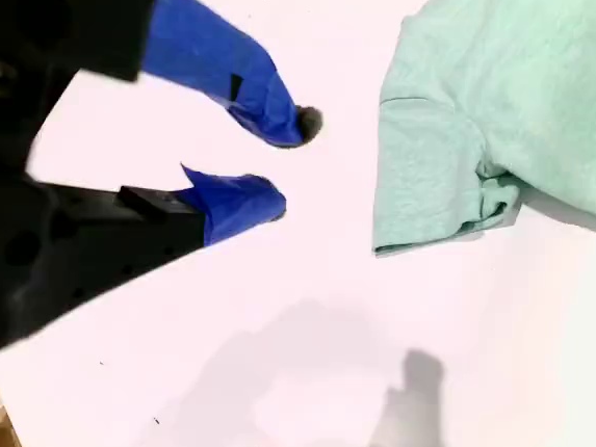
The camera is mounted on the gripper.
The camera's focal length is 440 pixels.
<question>For this image, determine the depth of point (592, 284).</question>
<answer>roughly 13.0 centimetres</answer>
<question>Verify: point (430, 248) has smaller depth from the camera than point (594, 424). Write 1 for yes and 0 for no.</question>
<answer>0</answer>
<question>Can you tell me which is farther away, point (397, 280) or point (524, 305)?</question>
<answer>point (397, 280)</answer>
<question>Depth comparison between point (590, 220) and point (210, 307): which is farther?</question>
<answer>point (210, 307)</answer>
